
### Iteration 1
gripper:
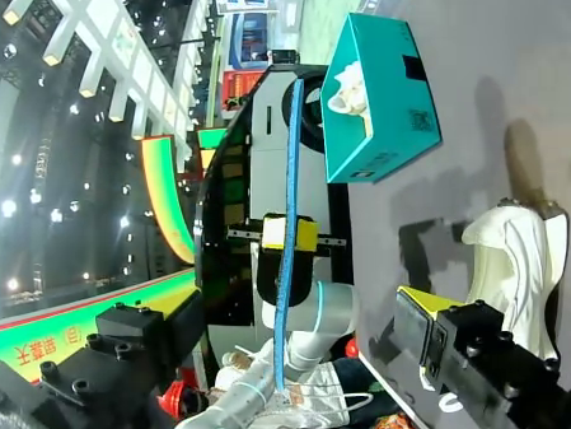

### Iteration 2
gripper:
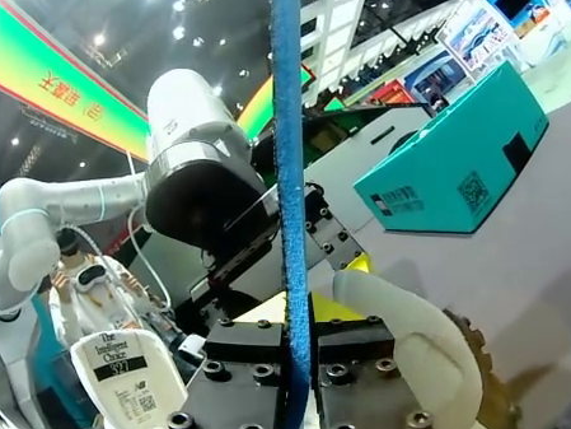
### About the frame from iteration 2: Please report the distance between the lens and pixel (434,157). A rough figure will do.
0.3 m

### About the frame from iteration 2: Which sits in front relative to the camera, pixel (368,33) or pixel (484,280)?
pixel (484,280)

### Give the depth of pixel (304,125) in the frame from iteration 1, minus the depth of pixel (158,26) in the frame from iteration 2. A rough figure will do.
-1.5 m

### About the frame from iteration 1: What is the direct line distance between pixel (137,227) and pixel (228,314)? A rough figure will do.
5.3 m

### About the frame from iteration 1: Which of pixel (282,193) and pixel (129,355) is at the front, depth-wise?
pixel (129,355)

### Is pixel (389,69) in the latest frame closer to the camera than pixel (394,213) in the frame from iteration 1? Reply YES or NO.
NO

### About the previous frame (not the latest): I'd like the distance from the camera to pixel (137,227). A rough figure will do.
6.7 m

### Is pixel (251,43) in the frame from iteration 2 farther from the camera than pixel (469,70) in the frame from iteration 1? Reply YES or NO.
YES

